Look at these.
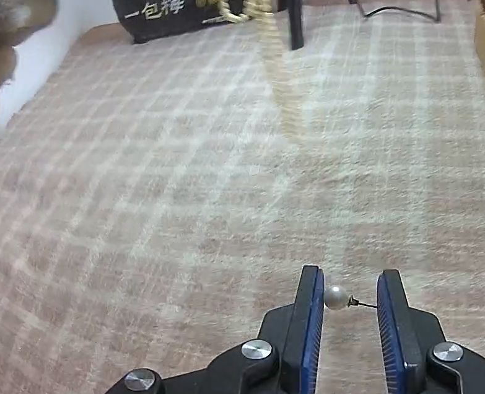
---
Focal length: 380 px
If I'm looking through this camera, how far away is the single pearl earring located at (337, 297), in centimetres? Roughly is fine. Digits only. 12
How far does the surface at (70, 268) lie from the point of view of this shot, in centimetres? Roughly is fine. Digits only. 29
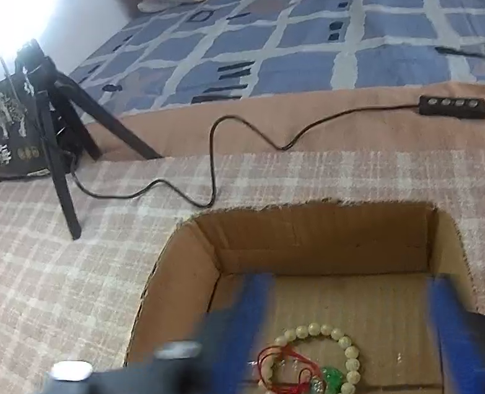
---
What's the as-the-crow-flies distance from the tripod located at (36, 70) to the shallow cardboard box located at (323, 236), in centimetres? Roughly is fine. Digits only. 32
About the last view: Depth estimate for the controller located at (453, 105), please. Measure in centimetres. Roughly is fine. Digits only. 32
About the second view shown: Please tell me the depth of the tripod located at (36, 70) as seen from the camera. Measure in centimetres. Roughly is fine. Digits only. 33
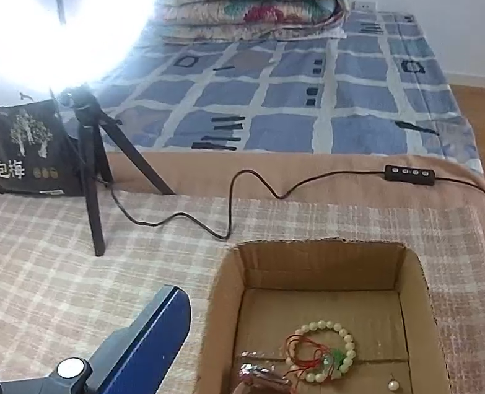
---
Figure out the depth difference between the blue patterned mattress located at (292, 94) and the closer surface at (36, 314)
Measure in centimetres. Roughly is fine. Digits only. 37
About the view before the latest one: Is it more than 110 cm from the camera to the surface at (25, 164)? no
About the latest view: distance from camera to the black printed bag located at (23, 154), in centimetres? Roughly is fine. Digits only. 53
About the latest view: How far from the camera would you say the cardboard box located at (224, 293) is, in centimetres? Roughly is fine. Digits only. 33
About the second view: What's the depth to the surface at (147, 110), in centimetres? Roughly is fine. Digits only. 56
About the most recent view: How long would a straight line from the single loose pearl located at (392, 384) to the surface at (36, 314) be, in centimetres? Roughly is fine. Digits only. 39
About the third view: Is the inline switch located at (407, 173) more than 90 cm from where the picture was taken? no
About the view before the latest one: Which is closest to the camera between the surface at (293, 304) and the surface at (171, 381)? surface at (171, 381)
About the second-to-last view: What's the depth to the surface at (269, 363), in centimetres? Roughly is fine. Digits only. 22
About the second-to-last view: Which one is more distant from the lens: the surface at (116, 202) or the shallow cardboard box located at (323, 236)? surface at (116, 202)
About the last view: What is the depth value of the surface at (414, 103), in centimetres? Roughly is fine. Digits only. 68
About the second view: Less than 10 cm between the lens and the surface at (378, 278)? no
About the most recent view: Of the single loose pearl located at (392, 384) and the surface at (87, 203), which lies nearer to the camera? single loose pearl located at (392, 384)
